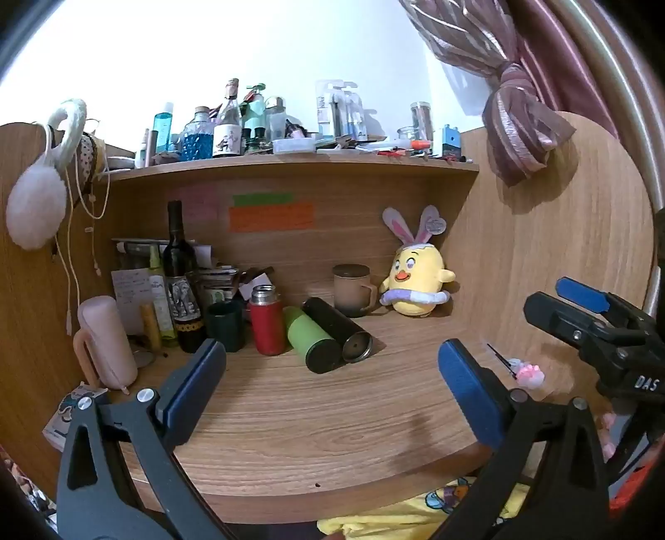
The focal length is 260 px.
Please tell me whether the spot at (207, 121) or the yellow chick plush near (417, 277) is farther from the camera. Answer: The yellow chick plush near (417, 277), I'd say.
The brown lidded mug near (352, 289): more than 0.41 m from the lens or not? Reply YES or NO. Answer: YES
